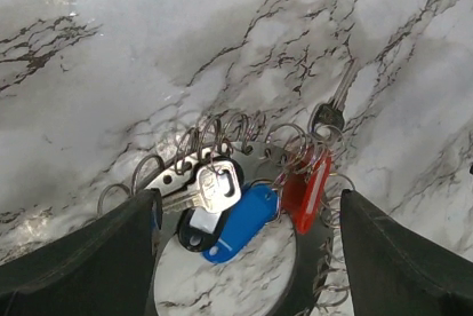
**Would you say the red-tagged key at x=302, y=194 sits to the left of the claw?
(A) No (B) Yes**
A

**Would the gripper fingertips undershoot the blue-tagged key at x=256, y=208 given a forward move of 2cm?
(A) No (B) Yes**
B

